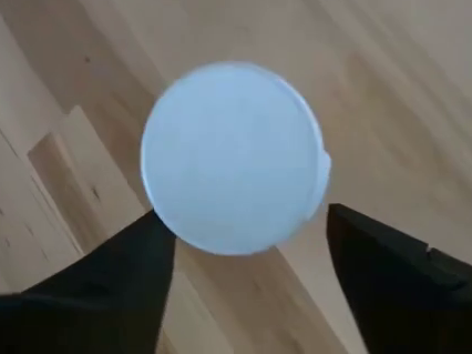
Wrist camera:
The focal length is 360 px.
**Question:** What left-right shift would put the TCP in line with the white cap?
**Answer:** left 0.7 cm

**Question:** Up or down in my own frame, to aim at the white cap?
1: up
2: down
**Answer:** 1

